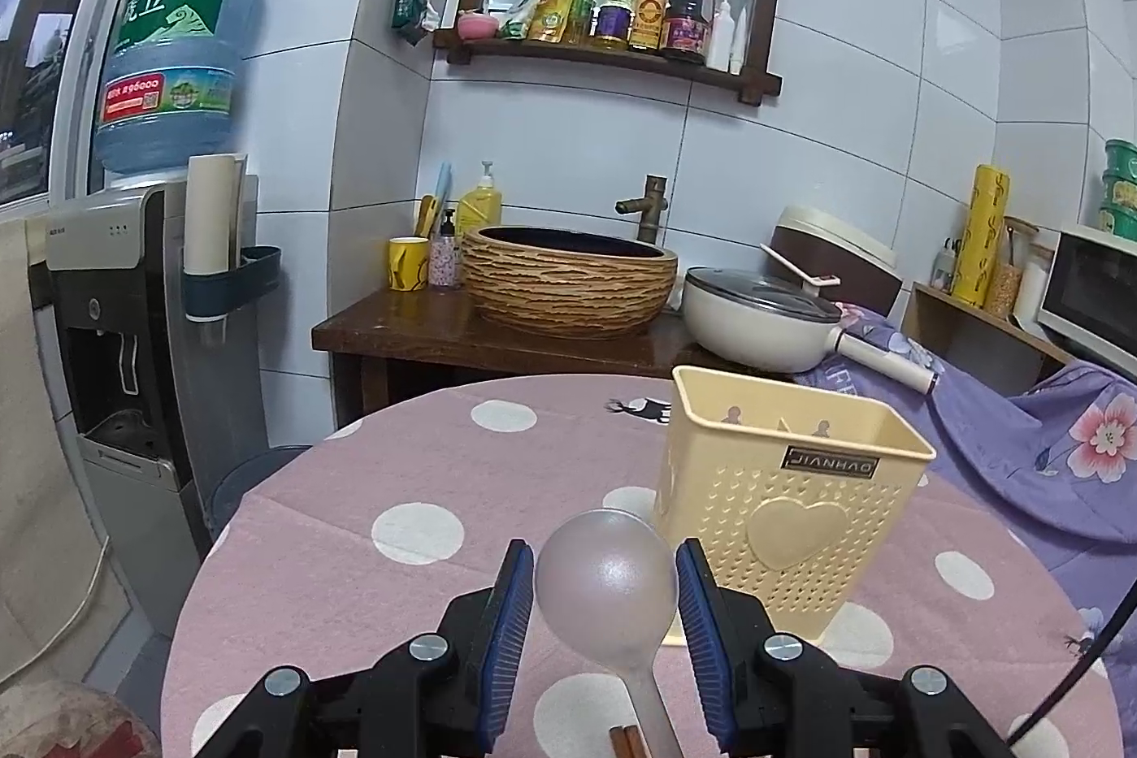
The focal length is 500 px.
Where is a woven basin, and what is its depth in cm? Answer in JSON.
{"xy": [571, 282], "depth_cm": 70.7}
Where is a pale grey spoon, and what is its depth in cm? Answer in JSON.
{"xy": [604, 599], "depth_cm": 11.8}
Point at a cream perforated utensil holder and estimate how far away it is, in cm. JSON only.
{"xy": [791, 517], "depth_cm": 23.7}
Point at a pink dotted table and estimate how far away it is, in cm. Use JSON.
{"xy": [360, 591], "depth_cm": 28.0}
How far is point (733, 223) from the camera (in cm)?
107.0
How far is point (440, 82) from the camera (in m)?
0.90
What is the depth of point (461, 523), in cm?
35.9
